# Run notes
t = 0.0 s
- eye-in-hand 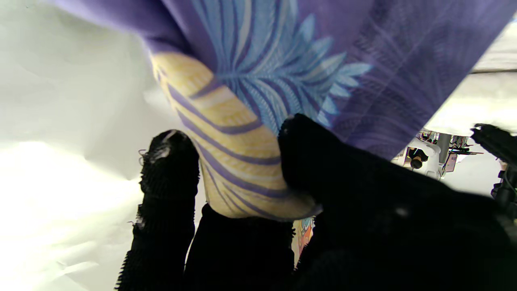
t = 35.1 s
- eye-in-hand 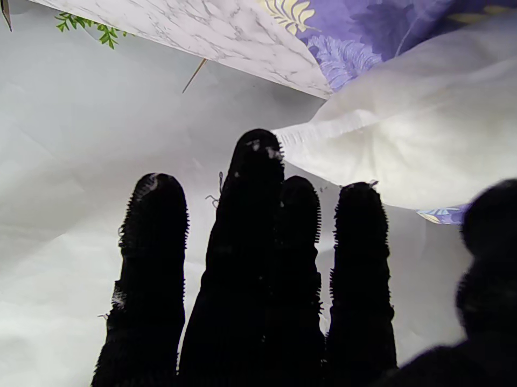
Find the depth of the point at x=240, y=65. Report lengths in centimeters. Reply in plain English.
Around 48.5cm.
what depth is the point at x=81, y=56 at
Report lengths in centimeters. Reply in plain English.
Estimated at 55.0cm.
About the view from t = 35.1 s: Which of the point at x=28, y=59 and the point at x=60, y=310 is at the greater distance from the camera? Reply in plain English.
The point at x=60, y=310 is deeper.
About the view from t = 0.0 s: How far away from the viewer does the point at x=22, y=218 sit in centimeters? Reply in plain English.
The camera is 41.4cm from the point at x=22, y=218.
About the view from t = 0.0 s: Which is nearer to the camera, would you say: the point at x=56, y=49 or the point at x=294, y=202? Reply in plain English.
Should be the point at x=294, y=202.
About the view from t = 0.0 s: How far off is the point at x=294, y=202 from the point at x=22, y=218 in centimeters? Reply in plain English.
Around 57.2cm, point to point.
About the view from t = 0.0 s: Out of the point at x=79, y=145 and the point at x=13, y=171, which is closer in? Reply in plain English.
The point at x=13, y=171 is closest.
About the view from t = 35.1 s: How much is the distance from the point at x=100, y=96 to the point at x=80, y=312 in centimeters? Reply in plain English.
Somewhere around 46.2cm.
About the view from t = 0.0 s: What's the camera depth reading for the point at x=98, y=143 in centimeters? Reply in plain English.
The depth is 48.7cm.
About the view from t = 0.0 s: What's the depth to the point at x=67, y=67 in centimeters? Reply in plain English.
Roughly 42.0cm from the viewpoint.
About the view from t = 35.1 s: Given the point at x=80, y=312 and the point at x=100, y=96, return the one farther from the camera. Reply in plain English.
The point at x=80, y=312, it's more distant.
